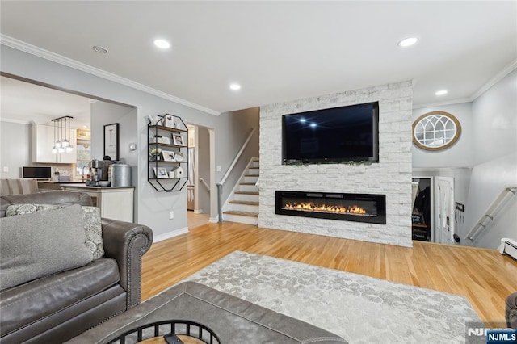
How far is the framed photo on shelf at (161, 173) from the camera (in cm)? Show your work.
Opposite edges: (153, 171), (167, 171)
Physical size ~ 23.7 cm
Size in the image = 167 - 153 = 14 px
Focal length ~ 220 px
Distance from the camera = focal length * physical size / size in the image = 220 * 23.7 / 14 = 372.4 cm
